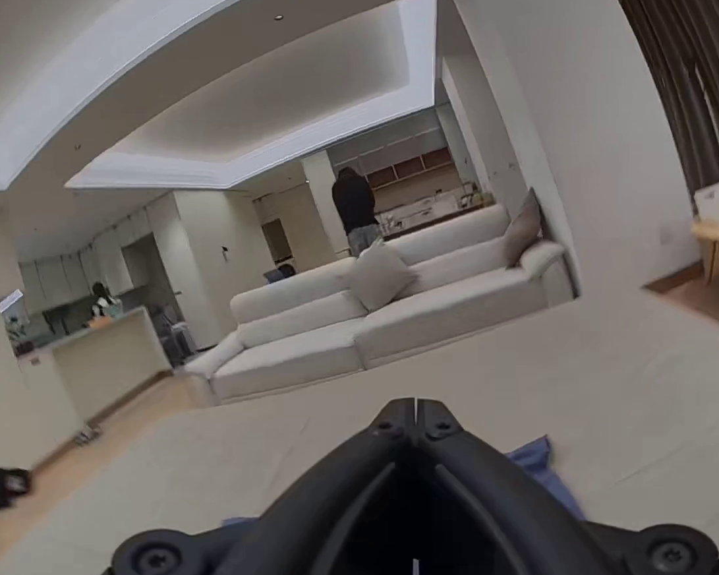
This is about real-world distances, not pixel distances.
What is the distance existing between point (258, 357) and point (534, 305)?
1.869 metres

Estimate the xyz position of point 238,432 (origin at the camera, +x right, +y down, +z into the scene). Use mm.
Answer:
(-394, 467, 1129)

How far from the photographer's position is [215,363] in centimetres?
265.8

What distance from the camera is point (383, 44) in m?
3.356

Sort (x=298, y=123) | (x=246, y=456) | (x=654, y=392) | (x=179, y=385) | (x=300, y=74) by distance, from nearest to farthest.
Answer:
(x=654, y=392), (x=246, y=456), (x=300, y=74), (x=179, y=385), (x=298, y=123)

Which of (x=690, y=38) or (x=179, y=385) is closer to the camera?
(x=690, y=38)

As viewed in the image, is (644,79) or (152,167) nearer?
(644,79)

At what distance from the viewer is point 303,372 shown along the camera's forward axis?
2.351 m

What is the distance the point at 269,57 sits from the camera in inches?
114.53

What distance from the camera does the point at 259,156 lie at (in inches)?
226.29

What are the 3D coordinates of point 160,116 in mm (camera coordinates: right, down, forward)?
(-2056, -1633, 3197)

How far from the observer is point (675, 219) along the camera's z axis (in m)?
1.544

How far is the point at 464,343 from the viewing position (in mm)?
1160

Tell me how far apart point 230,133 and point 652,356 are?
500.0 centimetres

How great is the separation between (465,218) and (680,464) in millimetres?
2392

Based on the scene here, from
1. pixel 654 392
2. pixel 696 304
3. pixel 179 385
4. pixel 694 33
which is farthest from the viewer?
pixel 179 385

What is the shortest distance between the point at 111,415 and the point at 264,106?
3991 millimetres

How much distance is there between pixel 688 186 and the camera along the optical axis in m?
2.672

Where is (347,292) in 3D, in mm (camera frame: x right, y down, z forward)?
(-89, 37, 2773)

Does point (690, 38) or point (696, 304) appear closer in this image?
point (696, 304)

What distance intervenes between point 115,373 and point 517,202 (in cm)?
493.8

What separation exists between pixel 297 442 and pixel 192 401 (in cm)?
279.5

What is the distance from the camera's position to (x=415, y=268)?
103.70 inches
